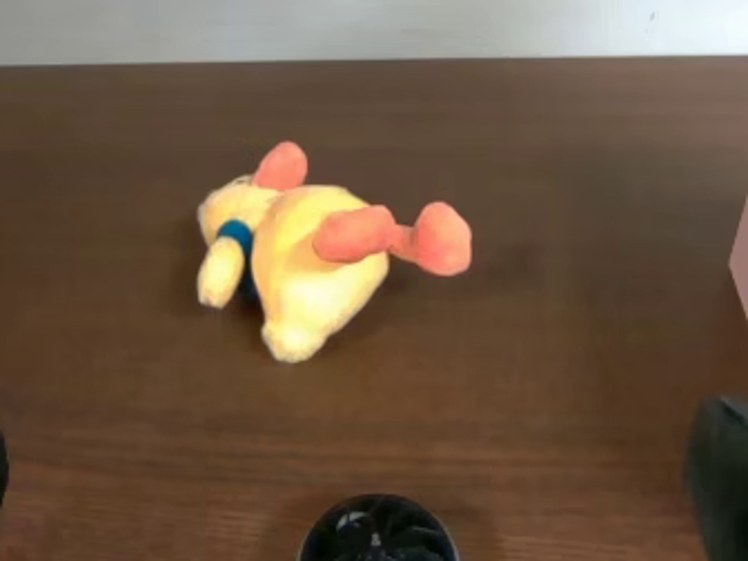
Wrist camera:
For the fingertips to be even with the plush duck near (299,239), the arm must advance 207 millimetres.
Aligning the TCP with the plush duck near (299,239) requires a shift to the left.
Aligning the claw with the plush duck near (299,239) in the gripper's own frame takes 22 millimetres left and 92 millimetres down.
